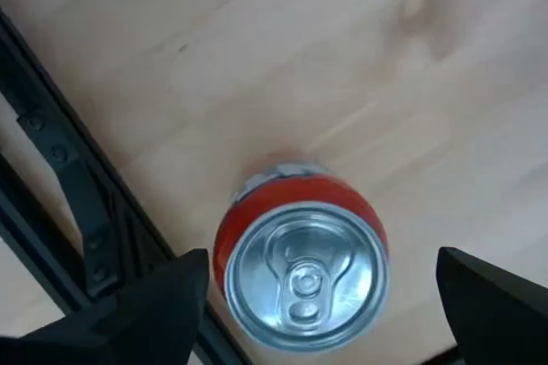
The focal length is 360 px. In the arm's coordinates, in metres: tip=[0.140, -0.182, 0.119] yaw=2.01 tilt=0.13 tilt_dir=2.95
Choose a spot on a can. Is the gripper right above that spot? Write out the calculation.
Can: at (301, 264)
Spot straight below the gripper: (309, 252)
Gap right in the image ≈ -0.003 m
Gap up in the image ≈ -0.004 m
Image right, in the arm's axes = (cos(yaw), sin(yaw)) = (cos(2.01), sin(2.01)) = (-0.425, 0.905)
Image up, in the arm's axes = (-sin(yaw), cos(yaw)) = (-0.905, -0.425)
Move = gap right × image right + gap up × image up = -0.003 × (-0.425, 0.905) + (-0.004) × (-0.905, -0.425) = (0.005, -0.001) m
New position = tip + move = (0.140, -0.182) + (0.005, -0.001) = (0.145, -0.183) m
Length of the move = √(0.005² + (-0.001)²) = 0.005 m
Lined up (within 0.02 m)? 0.005 < 0.02, so yes
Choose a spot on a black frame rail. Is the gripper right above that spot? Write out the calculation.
Black frame rail: at (126, 247)
Spot straight below the gripper: (309, 252)
Gap right in the image ≈ -0.087 m
Gap up in the image ≈ -0.027 m
Image right, in the arm's axes = (cos(yaw), sin(yaw)) = (cos(2.01), sin(2.01)) = (-0.425, 0.905)
Image up, in the arm's axes = (-sin(yaw), cos(yaw)) = (-0.905, -0.425)
Move = gap right × image right + gap up × image up = -0.087 × (-0.425, 0.905) + (-0.027) × (-0.905, -0.425) = (0.061, -0.067) m
New position = tip + move = (0.140, -0.182) + (0.061, -0.067) = (0.201, -0.249) m
Length of the move = √(0.061² + (-0.067)²) = 0.091 m
Lined up (within 0.02 m)? 0.091 ≥ 0.02, so no
